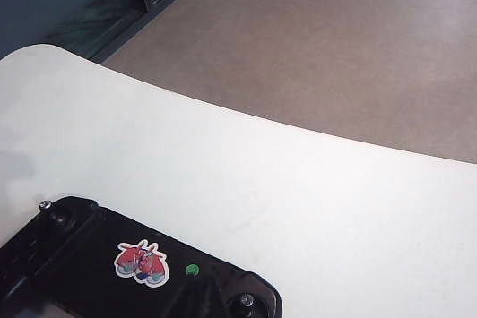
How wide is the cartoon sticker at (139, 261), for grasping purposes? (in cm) 2.9 centimeters
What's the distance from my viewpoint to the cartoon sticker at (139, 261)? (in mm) 311 millimeters
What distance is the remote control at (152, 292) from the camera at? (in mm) 292 millimeters
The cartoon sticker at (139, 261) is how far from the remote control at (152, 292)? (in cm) 2.9 centimeters
